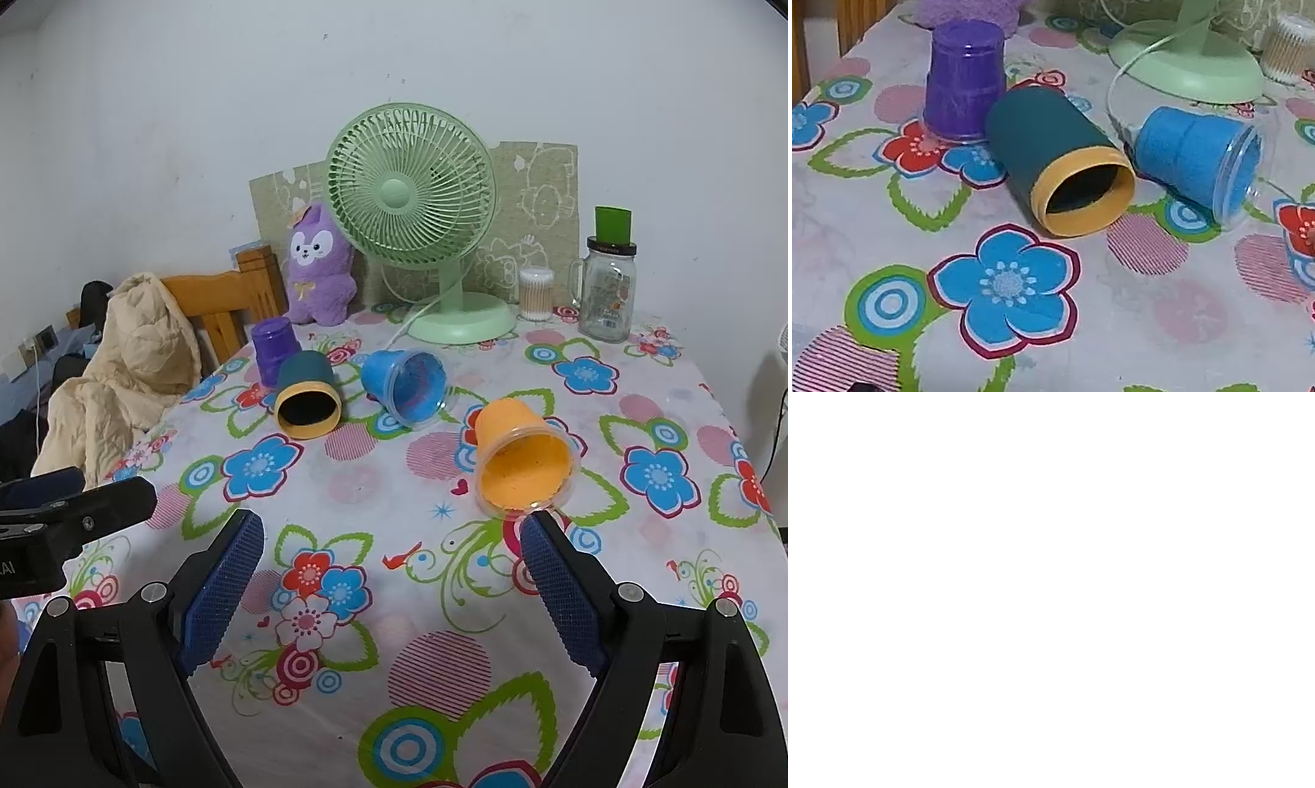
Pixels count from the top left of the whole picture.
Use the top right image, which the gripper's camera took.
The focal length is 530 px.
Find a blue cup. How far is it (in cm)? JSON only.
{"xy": [1195, 156], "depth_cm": 33.8}
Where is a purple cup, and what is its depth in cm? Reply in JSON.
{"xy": [965, 77], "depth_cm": 34.6}
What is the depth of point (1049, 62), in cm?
50.5
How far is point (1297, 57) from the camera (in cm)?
56.1
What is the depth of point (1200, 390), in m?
0.26
